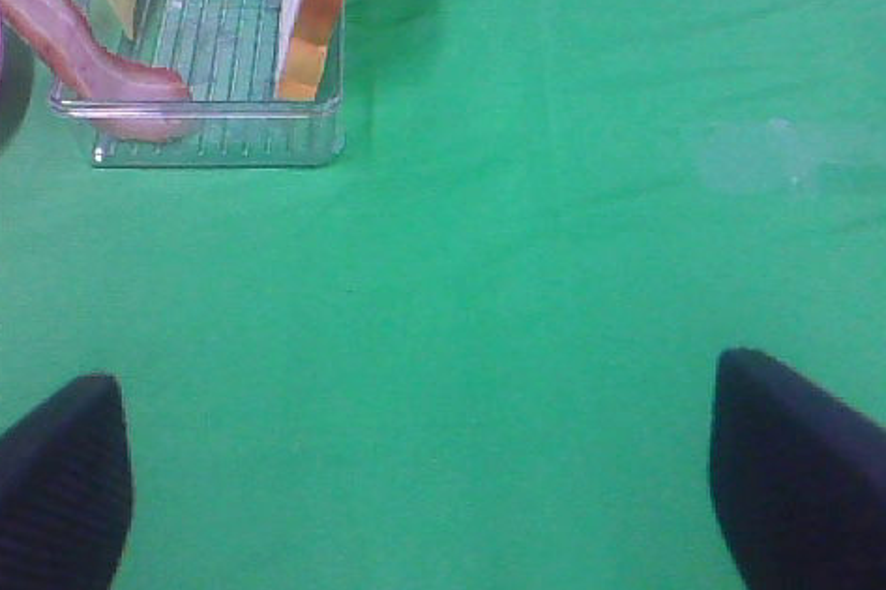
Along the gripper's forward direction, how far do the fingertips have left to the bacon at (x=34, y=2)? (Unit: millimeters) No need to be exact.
326
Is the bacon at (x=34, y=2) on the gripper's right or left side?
left
